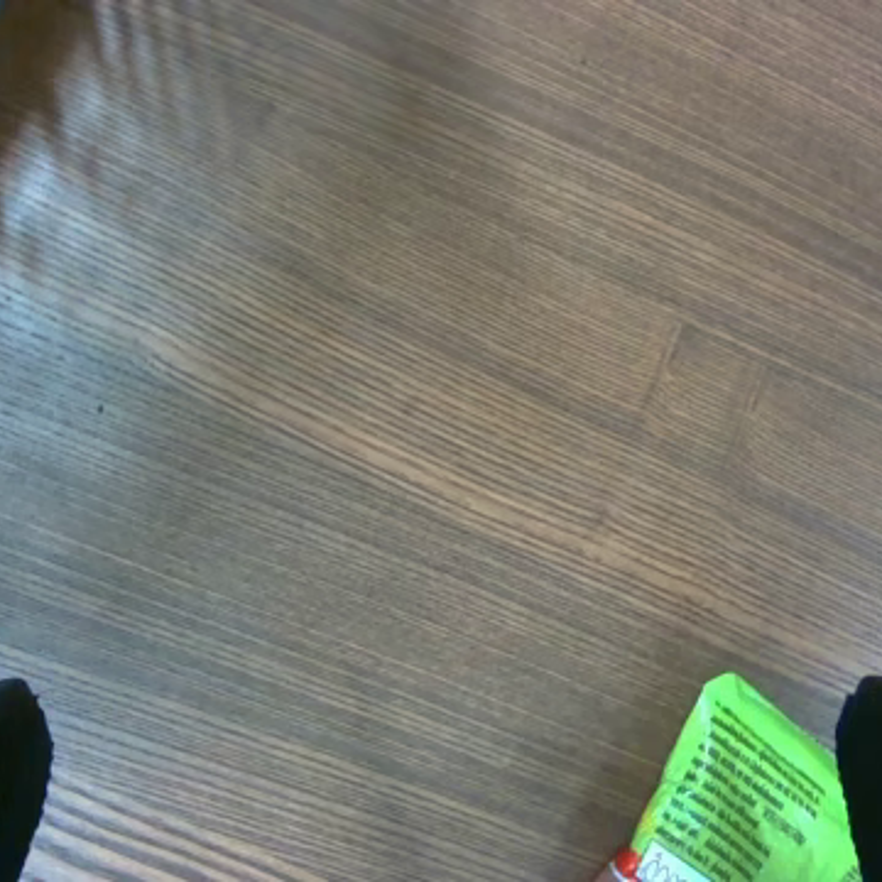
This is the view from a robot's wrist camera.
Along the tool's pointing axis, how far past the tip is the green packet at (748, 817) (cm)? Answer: 10.4 cm
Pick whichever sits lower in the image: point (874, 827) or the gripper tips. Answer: Point (874, 827)
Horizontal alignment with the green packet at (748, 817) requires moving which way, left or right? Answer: Right
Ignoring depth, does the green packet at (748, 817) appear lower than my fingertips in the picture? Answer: Yes
